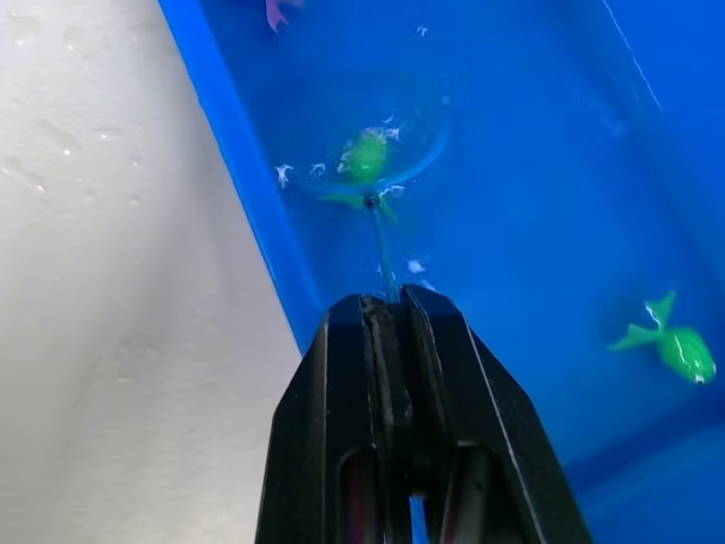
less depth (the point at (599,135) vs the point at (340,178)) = The point at (340,178)
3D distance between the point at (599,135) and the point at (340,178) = 116 mm
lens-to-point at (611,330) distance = 172 mm
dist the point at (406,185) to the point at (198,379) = 109 mm
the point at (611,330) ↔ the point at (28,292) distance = 227 mm
